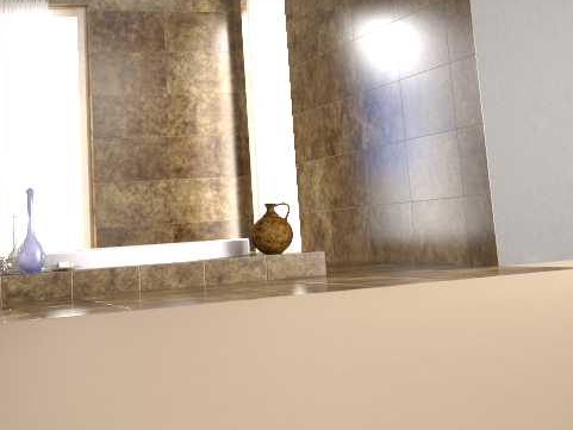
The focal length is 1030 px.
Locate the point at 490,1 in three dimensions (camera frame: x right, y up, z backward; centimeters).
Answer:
(108, 111, -533)

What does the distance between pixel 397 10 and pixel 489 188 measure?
136 cm

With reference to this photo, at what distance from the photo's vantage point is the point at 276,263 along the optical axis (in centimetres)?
551

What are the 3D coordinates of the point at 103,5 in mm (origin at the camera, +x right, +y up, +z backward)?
(-1537, 1736, -8445)

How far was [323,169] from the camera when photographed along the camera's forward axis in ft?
23.7

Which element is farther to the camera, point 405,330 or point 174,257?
point 174,257

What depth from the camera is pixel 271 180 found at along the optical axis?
810cm

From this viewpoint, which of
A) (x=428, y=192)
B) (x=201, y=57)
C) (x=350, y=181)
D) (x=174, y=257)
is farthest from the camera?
(x=201, y=57)

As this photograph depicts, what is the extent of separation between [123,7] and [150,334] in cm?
605

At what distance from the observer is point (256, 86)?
27.1 ft

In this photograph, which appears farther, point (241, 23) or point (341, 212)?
point (241, 23)

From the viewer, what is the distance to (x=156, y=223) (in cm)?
856

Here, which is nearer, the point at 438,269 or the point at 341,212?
the point at 438,269

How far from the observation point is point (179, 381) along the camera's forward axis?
6.32 feet

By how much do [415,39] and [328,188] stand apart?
5.29ft

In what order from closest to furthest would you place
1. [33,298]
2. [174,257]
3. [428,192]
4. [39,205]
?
[33,298] → [174,257] → [428,192] → [39,205]

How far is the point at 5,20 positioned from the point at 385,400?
723cm

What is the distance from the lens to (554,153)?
17.8ft

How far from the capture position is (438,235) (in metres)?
5.81

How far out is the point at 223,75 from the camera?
8.81 meters

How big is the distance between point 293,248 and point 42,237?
2017 mm

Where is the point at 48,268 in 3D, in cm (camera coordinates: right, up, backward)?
(-115, -25, -511)

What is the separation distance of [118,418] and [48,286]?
362 centimetres
